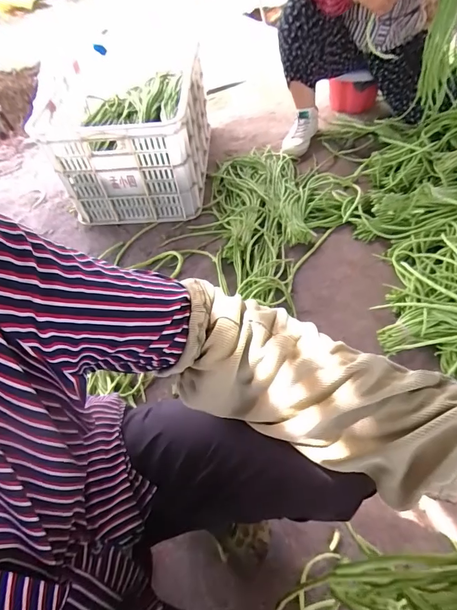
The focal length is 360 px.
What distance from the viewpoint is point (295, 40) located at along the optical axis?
3.528 feet

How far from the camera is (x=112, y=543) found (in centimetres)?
34.5

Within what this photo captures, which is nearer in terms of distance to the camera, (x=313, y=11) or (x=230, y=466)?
(x=230, y=466)

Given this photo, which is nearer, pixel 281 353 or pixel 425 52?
pixel 281 353

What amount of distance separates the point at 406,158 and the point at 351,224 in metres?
0.297

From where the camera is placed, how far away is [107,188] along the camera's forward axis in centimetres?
105.4

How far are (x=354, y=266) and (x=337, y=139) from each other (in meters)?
0.653

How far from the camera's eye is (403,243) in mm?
938

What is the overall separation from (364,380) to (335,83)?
4.871 feet

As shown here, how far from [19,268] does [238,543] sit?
56.4 centimetres

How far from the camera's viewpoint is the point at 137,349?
257mm

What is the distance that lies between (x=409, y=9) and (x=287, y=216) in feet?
2.638

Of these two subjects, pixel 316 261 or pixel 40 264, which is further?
pixel 316 261

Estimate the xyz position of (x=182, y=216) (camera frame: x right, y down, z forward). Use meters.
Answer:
(-0.145, -0.280, 1.133)

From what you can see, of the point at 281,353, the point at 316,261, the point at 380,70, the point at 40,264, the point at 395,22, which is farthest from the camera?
the point at 380,70

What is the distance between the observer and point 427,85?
1.130m

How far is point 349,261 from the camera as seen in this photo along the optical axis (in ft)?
3.181

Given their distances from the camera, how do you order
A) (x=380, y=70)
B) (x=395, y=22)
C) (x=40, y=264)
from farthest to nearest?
(x=380, y=70) → (x=395, y=22) → (x=40, y=264)

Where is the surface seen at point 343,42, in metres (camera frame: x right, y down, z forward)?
(0.380, -0.869, 1.186)

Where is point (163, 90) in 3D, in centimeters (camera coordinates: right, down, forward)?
(-20.9, -68.6, 114.4)

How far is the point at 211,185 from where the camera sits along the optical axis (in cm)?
122.7

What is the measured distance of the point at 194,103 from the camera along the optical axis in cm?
117.0

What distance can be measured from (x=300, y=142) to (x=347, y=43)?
13.07 inches
